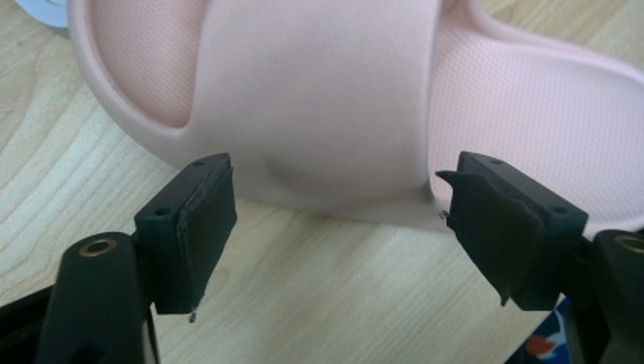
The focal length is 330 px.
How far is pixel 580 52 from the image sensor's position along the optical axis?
0.16 metres

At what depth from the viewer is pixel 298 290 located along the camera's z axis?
15.5 cm

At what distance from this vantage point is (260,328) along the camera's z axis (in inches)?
6.02

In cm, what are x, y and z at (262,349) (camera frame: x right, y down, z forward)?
(-2.8, 7.8, 15.3)

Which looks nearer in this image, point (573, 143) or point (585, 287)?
point (585, 287)

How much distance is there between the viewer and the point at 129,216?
0.15m

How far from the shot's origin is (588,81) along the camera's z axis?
0.16 metres

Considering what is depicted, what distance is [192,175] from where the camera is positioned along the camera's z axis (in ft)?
0.29

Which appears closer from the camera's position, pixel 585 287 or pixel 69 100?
pixel 585 287

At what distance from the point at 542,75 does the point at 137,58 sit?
0.19 m

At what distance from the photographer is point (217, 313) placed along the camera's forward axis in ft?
0.50

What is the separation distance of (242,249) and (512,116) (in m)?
0.15

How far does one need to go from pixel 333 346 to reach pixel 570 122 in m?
0.16

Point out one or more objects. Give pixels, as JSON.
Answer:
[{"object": "strap", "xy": [319, 99]}]

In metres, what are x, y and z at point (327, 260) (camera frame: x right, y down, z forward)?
(0.002, 0.037, 0.156)

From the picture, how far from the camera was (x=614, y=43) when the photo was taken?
0.17 metres

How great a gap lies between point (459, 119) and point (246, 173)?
105 mm

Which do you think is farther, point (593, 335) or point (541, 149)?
point (541, 149)
